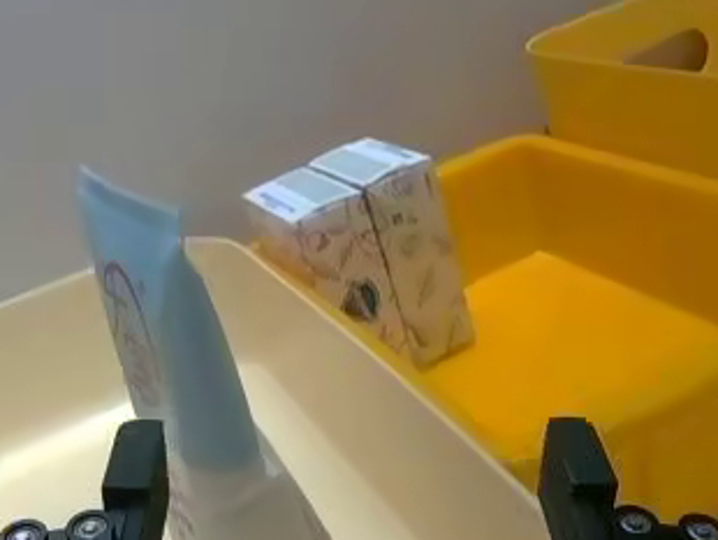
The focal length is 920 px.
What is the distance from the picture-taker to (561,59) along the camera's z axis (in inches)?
18.07

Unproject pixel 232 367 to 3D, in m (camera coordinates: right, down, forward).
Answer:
(-0.029, 0.023, 0.211)

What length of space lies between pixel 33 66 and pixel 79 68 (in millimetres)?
21

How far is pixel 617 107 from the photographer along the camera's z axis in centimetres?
43.6

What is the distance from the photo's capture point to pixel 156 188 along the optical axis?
1.531ft

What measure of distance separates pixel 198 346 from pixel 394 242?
0.218 metres

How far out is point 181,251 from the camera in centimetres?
19.2

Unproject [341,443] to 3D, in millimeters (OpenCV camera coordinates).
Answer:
(-7, 72, 379)

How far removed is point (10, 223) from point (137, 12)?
121 mm

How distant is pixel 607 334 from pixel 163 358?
28.0cm

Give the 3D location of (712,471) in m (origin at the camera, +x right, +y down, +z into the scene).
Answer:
(0.115, 0.066, 0.300)

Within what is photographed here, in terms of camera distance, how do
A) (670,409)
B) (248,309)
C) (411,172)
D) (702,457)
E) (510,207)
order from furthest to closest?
(510,207), (248,309), (411,172), (702,457), (670,409)

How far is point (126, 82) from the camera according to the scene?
0.445m

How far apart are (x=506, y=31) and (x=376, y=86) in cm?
8.4

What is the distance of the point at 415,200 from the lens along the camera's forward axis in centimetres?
41.1

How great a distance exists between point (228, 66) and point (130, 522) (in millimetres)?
339

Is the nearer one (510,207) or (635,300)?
(635,300)

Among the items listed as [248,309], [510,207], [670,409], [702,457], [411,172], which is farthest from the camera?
[510,207]

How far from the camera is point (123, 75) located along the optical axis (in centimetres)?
44.4

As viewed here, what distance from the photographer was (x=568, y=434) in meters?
0.175

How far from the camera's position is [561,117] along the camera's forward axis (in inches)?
18.90

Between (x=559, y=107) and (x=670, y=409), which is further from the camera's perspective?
(x=559, y=107)

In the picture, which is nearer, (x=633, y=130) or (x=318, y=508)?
(x=318, y=508)
